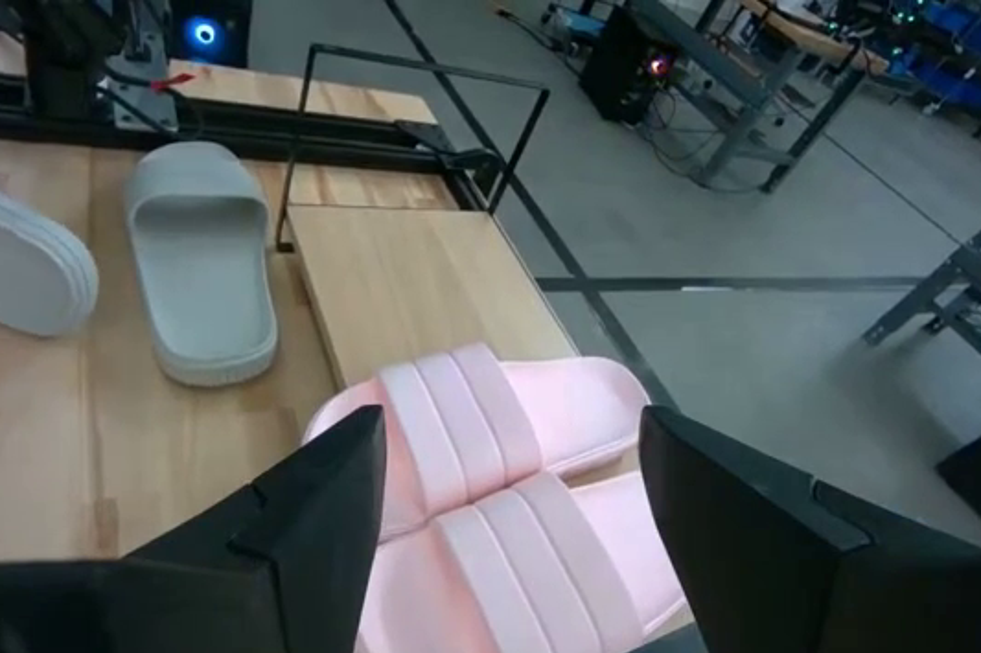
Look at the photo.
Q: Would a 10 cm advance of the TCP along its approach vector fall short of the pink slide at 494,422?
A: yes
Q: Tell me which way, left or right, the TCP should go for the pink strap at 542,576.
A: right
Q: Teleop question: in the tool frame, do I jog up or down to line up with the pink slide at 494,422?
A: down
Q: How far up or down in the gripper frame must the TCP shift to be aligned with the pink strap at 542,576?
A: down by 152 mm
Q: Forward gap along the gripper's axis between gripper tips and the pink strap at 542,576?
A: about 125 mm
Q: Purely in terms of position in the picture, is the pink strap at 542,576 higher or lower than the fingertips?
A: lower
